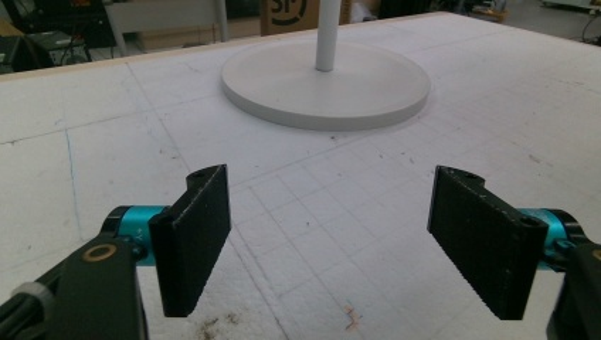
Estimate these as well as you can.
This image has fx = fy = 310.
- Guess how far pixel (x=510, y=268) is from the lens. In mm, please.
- It's 67 millimeters away.
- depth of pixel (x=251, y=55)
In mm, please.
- Maybe 345 millimeters.
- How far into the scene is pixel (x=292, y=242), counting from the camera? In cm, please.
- Roughly 15.9 centimeters from the viewpoint.
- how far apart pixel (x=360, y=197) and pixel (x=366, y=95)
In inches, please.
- ~4.7 inches
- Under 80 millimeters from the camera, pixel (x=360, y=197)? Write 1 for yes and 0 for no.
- 0
